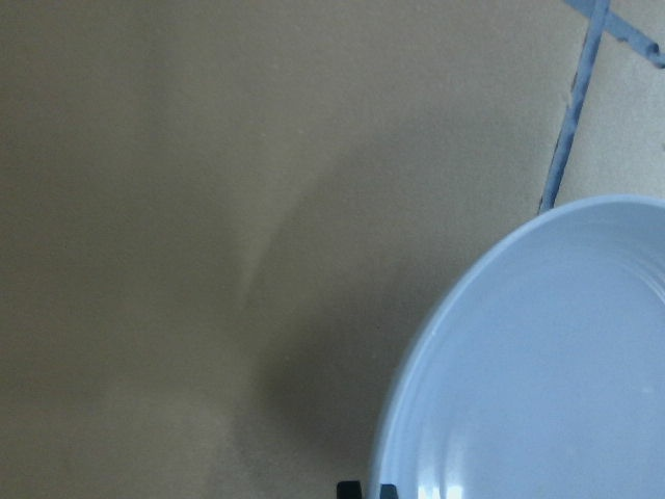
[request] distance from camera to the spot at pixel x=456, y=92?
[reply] 7.8 inches
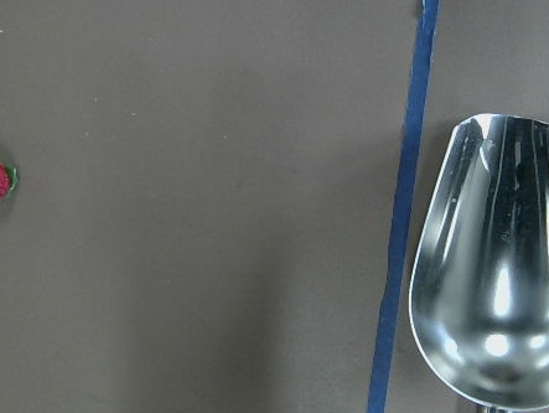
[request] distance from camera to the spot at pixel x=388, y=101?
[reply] 12.3 inches
